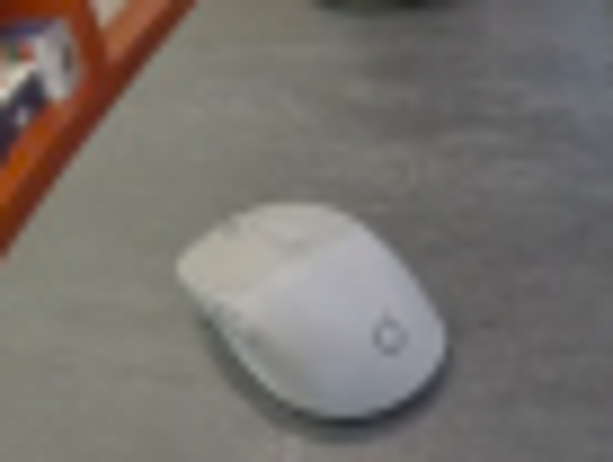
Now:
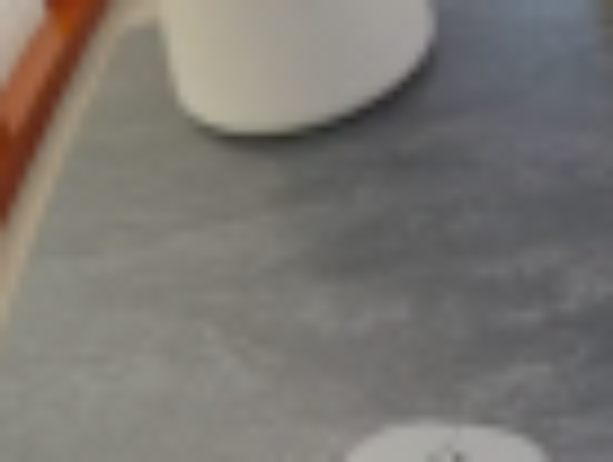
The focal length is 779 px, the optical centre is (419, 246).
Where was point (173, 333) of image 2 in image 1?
[259, 91]
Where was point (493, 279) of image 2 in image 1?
[477, 91]
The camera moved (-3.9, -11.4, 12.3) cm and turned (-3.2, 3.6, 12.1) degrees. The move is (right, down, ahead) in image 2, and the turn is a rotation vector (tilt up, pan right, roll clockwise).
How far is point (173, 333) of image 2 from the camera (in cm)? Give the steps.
In image 1: (259, 91)
Lens distortion: too large to triangulate
Depth ≈ 27.1 cm
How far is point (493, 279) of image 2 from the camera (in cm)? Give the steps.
In image 1: (477, 91)
Lens distortion: small
Corrected for the turn = (477, 91) rotated by (3.2, -3.6, -12.1) degrees = (390, 42)
Parallax in y = 42 − 279 = -237 px
Pixels from centre = 42 − 246 = -204 px
Depth = (focal length × move down − pixels from centre × move ahead) ÷ parallax = (779 × (-11.4) − (-204) × 12.3) ÷ (-237) = (-8880.6 − (-2509.2)) ÷ (-237) = -6371.4 ÷ (-237) = 26.9 cm
